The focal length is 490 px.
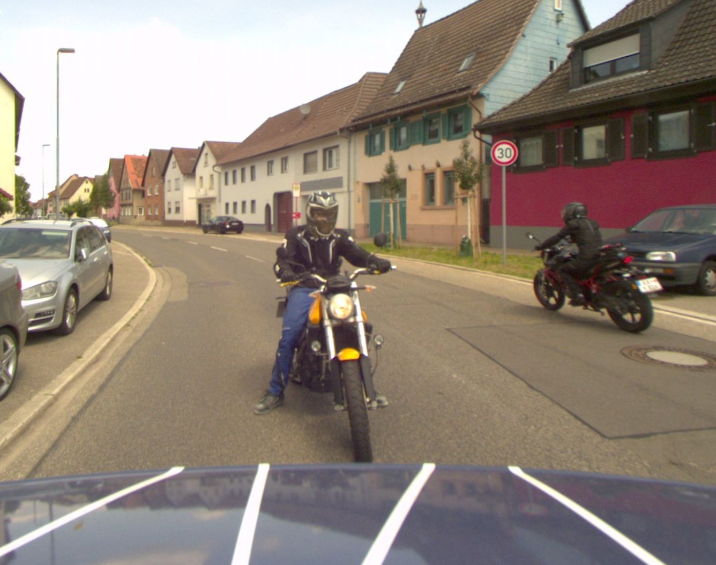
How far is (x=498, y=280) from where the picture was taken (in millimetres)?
11550

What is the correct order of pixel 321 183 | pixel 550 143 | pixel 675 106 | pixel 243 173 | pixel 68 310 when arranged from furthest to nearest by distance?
pixel 243 173, pixel 321 183, pixel 550 143, pixel 675 106, pixel 68 310

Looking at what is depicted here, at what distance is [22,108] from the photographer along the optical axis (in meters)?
20.0

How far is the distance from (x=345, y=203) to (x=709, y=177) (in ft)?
54.8

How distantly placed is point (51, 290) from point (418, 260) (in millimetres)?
11401

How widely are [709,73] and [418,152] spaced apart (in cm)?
1105

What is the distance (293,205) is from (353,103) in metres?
7.91

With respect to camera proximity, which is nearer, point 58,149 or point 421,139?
point 58,149

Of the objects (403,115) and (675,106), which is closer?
(675,106)

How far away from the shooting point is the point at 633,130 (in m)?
14.8

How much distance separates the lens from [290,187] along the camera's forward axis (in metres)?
32.8

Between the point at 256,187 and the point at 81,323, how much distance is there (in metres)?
32.1

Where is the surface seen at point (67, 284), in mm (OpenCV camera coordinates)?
(-3832, 48, 5851)

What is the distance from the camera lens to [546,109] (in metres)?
16.4

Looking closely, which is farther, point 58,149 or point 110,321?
point 58,149

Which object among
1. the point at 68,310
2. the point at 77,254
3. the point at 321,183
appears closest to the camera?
the point at 68,310

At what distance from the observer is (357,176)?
26392 millimetres

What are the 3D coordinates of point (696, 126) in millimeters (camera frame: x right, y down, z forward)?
(8157, -3980, 13596)

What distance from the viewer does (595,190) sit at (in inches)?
630

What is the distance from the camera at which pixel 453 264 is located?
47.7 feet

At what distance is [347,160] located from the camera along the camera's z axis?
26.8 meters

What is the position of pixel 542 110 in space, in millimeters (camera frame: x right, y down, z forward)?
(5653, -5586, 16455)

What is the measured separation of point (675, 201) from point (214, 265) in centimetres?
1297
